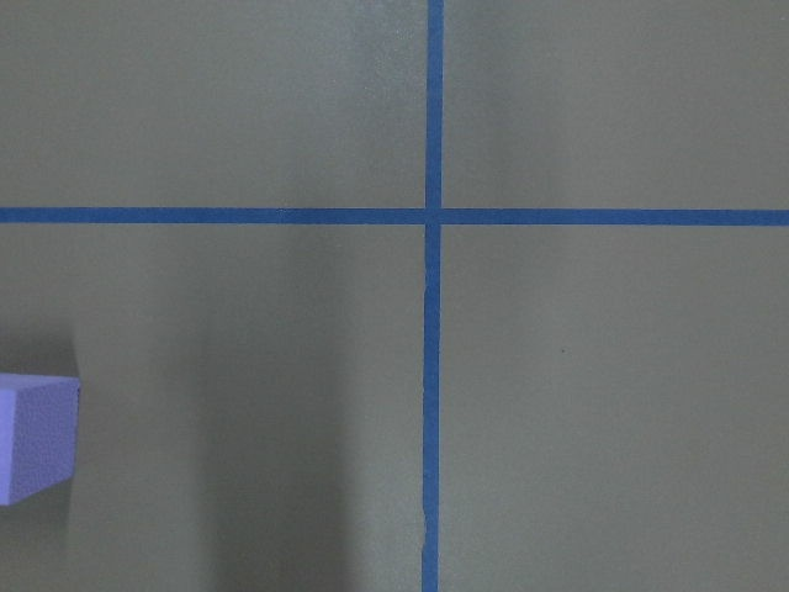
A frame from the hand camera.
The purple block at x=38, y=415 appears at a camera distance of thirteen inches.
